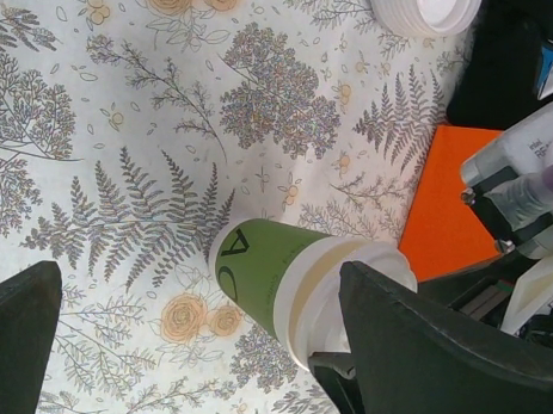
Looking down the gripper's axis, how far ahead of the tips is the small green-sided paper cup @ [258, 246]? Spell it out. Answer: Twelve centimetres.
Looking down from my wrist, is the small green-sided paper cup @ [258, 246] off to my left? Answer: No.
